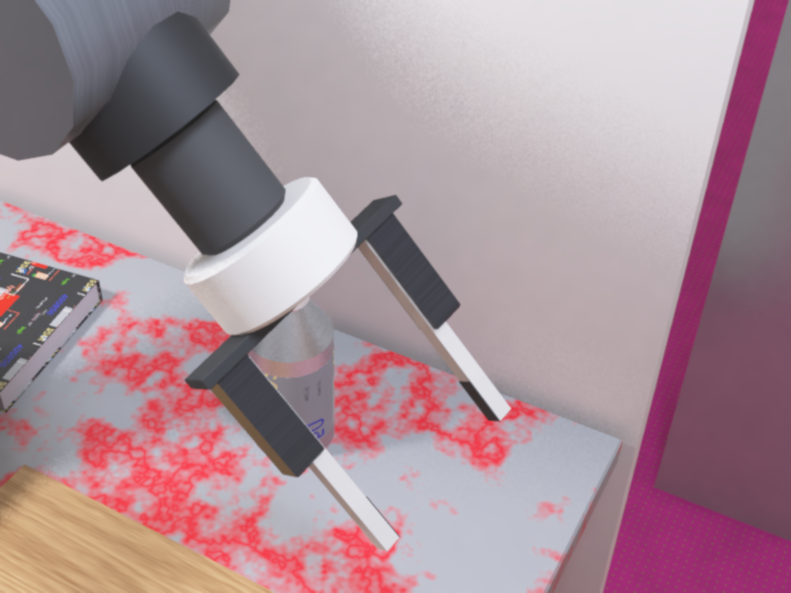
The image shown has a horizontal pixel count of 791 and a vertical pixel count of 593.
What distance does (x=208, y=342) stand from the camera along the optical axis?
969mm

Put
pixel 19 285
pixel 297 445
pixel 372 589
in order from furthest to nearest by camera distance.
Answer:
pixel 19 285 → pixel 372 589 → pixel 297 445

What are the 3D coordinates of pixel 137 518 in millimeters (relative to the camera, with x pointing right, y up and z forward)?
(-185, -159, 831)

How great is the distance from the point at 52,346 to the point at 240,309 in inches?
19.71

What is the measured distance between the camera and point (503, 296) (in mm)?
884

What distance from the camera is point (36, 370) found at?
932mm

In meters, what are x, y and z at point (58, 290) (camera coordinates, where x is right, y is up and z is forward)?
(-0.284, 0.005, 0.976)

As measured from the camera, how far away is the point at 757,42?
297.1cm

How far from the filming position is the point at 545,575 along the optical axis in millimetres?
804

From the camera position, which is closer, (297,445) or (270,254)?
(270,254)

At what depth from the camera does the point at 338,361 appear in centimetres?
95.6

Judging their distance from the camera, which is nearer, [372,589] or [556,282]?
[372,589]

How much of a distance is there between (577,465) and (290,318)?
0.829 feet

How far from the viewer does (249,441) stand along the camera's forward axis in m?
0.888

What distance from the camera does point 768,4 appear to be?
3.133 metres

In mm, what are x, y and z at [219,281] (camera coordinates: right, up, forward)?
(-75, 7, 492)

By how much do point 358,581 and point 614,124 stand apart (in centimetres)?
35.3

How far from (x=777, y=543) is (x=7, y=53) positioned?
161.2 cm

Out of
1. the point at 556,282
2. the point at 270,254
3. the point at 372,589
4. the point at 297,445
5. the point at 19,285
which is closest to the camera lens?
the point at 270,254

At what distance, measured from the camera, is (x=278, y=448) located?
513mm

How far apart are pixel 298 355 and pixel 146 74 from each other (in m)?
0.371

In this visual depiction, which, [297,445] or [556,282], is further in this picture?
[556,282]

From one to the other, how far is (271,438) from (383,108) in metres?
0.378
